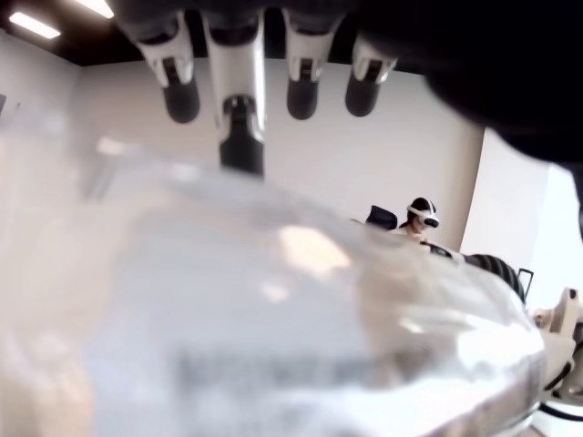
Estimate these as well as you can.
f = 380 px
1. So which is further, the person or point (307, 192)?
Point (307, 192)
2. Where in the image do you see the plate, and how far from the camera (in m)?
Plate not found
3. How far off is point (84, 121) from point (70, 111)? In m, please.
Approx. 0.47 meters
